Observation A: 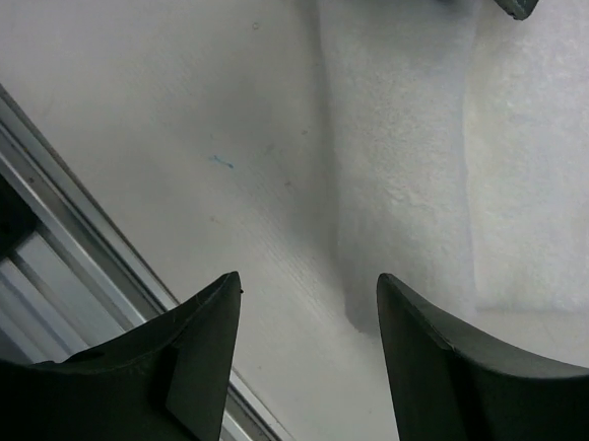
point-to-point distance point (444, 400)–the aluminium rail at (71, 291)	27.1 centimeters
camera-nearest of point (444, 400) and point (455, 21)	Point (444, 400)
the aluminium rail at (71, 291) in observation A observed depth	27.5 centimeters
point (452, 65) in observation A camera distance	22.2 centimeters
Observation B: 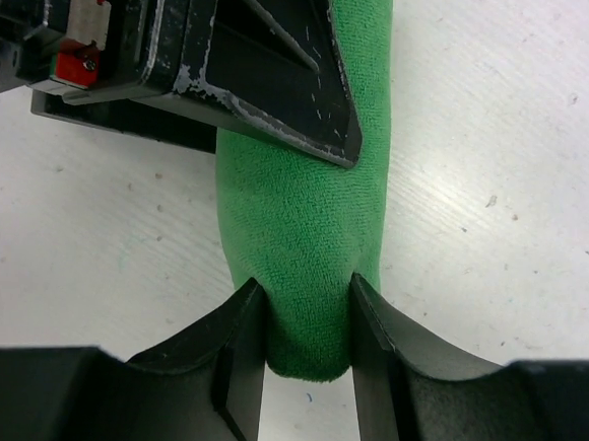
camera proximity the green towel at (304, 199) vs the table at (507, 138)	The green towel
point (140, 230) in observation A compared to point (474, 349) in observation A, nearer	Point (474, 349) in observation A
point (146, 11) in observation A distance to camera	24.0 centimeters
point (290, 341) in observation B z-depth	12.8 centimeters
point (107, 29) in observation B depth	7.9 centimeters
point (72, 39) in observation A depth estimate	24.9 centimeters
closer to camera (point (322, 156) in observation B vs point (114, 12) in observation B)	Point (114, 12) in observation B
